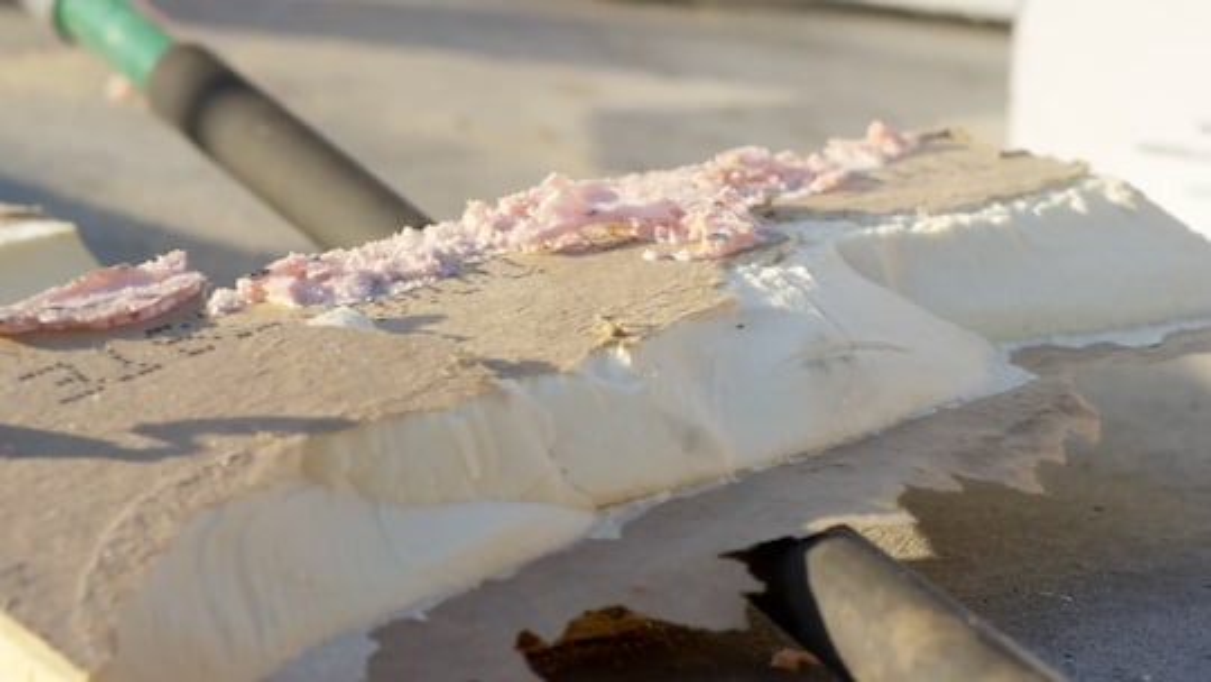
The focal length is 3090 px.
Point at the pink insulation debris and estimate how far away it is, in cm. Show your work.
Location: (579, 225)
Opposite edges: (209, 306), (909, 144)
Size in pixels = sqrt((909 - 209)^2 + (306 - 144)^2) = 719 px
Real size ≈ 25.0 cm
Depth = focal length * real size / size in pixels = 3090 * 25.0 / 719 = 107.4 cm
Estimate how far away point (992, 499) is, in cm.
113.1
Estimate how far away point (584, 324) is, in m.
0.995
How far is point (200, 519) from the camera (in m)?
0.893
